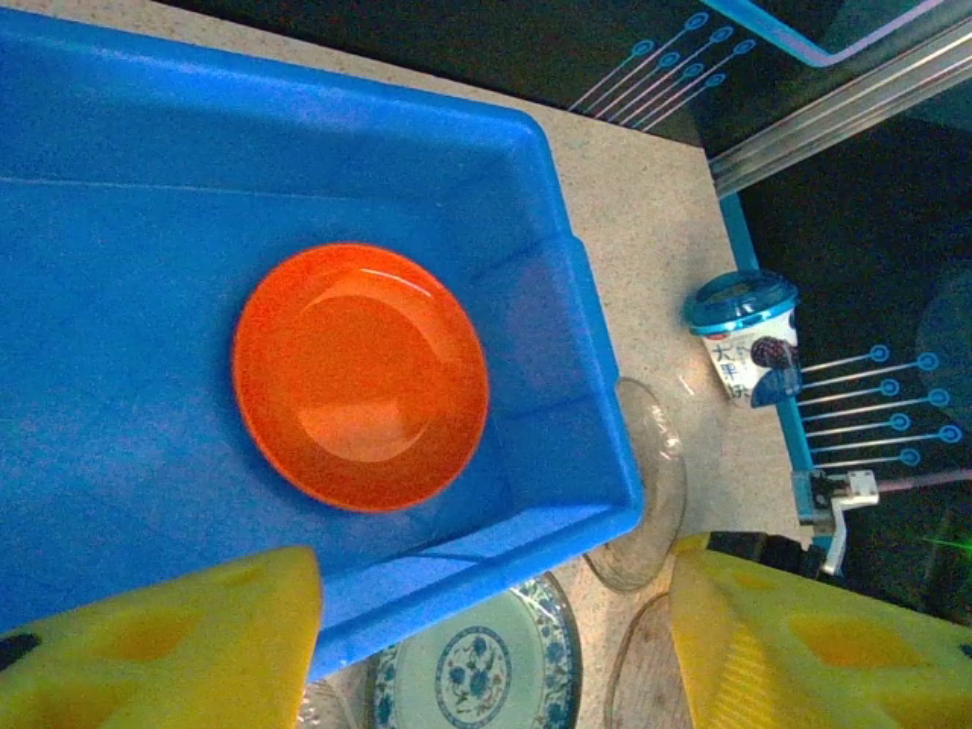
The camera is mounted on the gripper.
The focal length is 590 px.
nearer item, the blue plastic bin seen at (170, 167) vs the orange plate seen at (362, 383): The blue plastic bin.
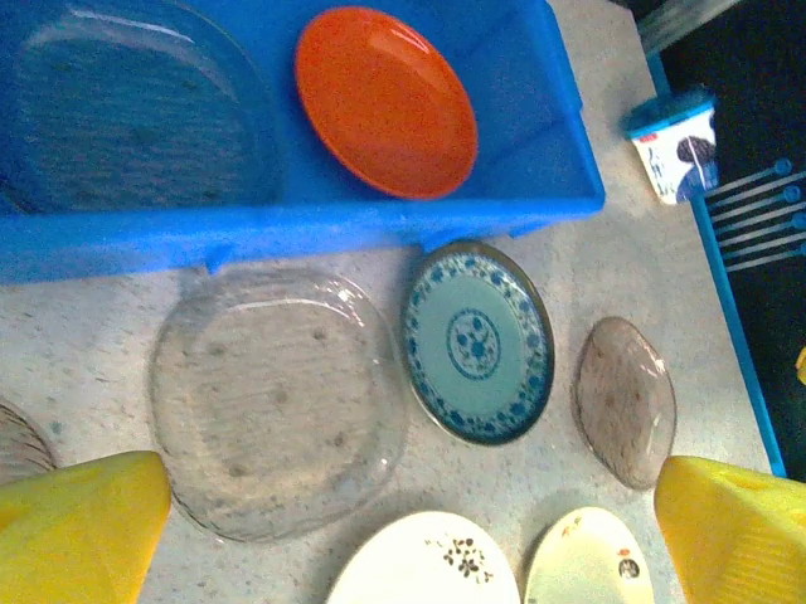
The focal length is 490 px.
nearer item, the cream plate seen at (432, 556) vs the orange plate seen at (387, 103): The cream plate.
